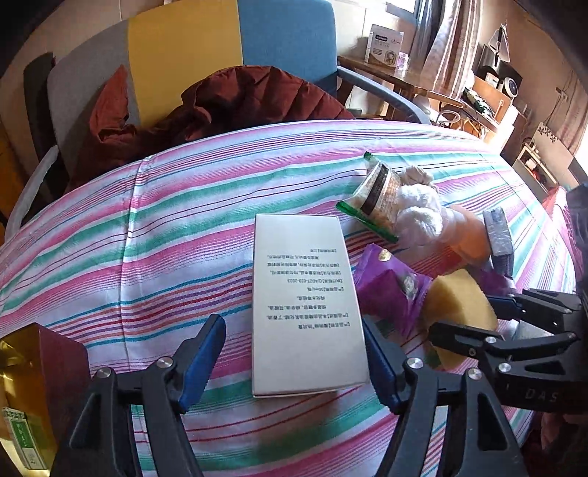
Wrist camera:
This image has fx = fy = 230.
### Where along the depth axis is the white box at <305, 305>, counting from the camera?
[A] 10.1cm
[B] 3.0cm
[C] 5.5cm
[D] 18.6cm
A

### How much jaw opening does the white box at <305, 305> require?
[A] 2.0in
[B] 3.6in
A

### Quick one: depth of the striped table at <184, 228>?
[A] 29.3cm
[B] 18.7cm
B

